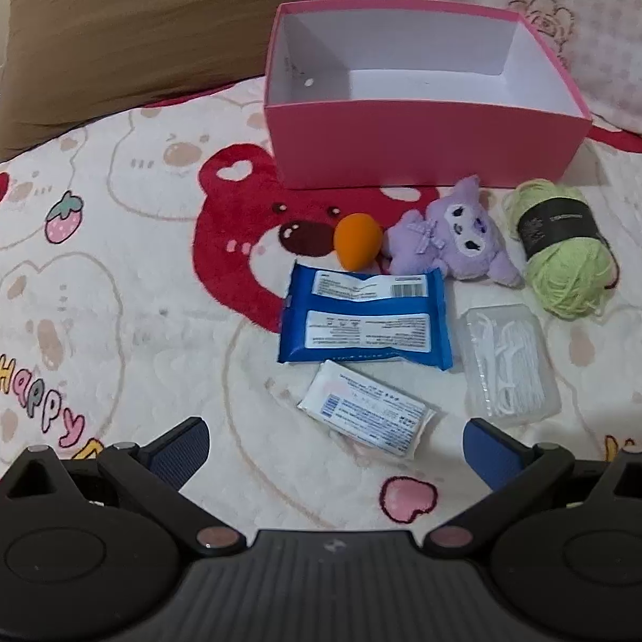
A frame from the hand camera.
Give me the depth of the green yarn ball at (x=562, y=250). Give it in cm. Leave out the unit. 26.4
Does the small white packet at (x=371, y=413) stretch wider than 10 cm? No.
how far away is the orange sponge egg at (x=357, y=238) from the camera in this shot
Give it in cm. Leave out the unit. 31.0
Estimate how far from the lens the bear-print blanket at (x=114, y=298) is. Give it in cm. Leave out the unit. 33.5
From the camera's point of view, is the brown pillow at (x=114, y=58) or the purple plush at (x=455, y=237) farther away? brown pillow
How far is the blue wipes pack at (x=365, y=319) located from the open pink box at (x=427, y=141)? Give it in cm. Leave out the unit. 16.0
